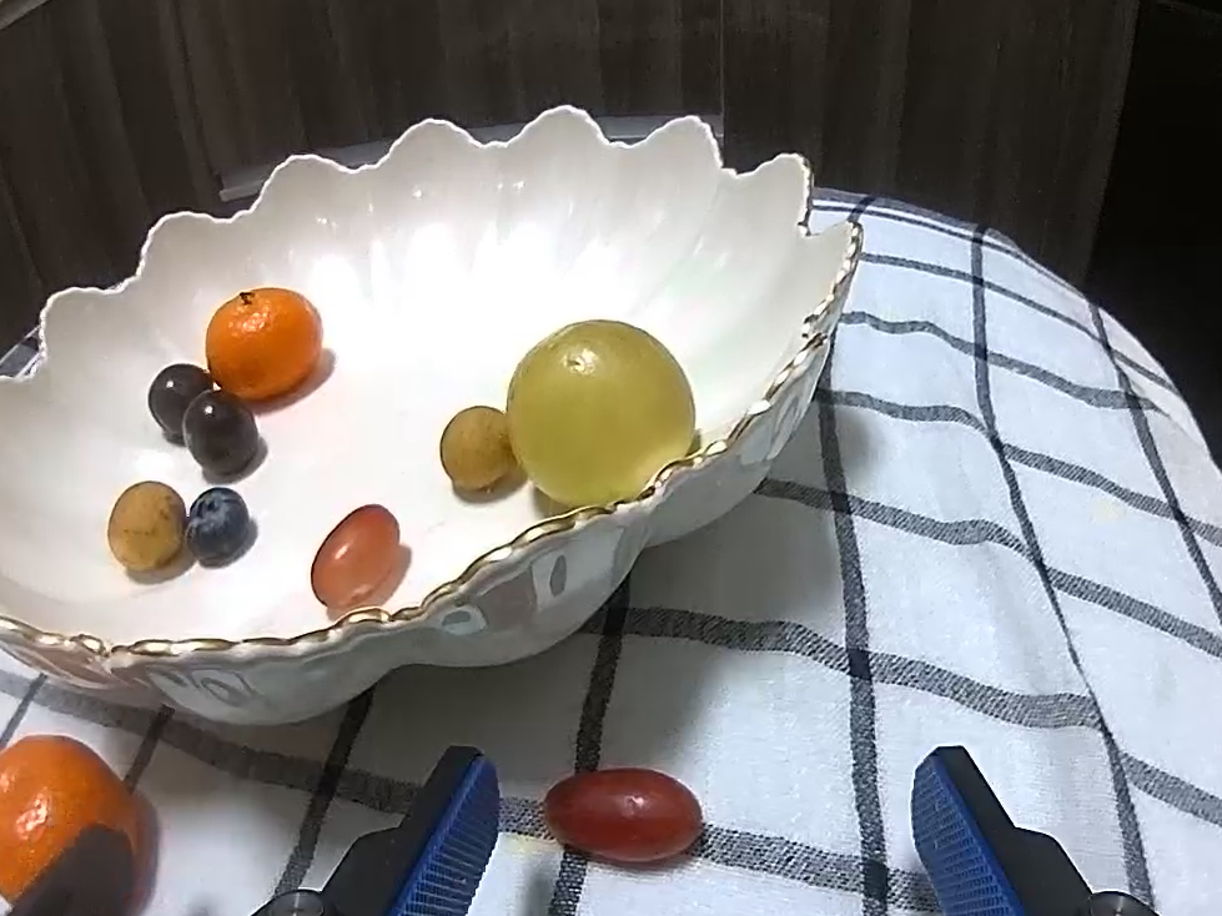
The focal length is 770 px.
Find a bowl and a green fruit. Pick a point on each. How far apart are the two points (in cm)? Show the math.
Bowl: at (447, 255), depth ≈ 29.1 cm
Green fruit: at (601, 407), depth ≈ 17.3 cm
Difference across the image ≈ 12.2 cm
Depth difference = 29.1 - 17.3 = 11.8 cm
Straight-line distance = sqrt(difference across the image^2 + depth difference^2) = sqrt(12.2^2 + 11.8^2) = 17.0 cm
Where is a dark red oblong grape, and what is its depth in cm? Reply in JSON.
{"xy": [634, 813], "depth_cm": 13.6}
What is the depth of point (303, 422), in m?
0.237
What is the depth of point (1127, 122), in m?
0.584
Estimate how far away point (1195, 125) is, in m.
0.476
